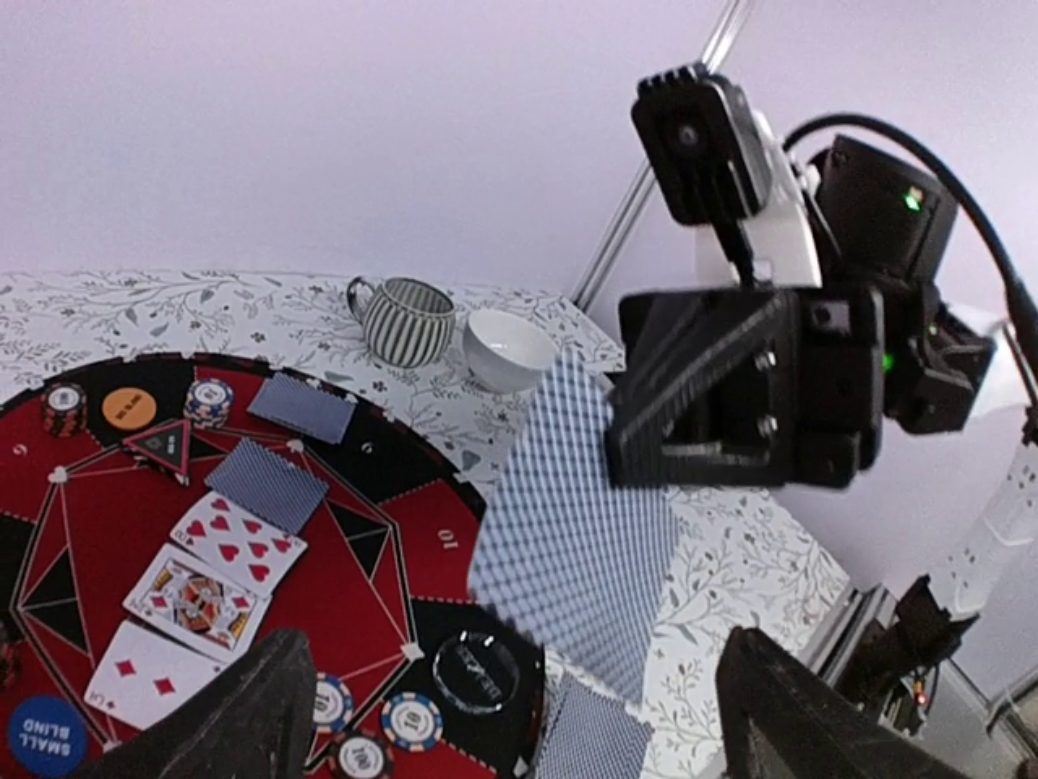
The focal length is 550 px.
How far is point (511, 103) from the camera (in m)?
0.695
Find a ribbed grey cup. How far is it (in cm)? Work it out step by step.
Pixel: (403, 318)
Edge pixels: (360, 323), (453, 323)
Size in pixels = 453 − 360 = 93 px
True size ≈ 10.2 cm
Depth = focal length × true size ÷ size in pixels = 550 × 10.2 ÷ 93 = 60.3 cm
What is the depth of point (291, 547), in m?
0.361
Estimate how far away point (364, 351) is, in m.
0.606
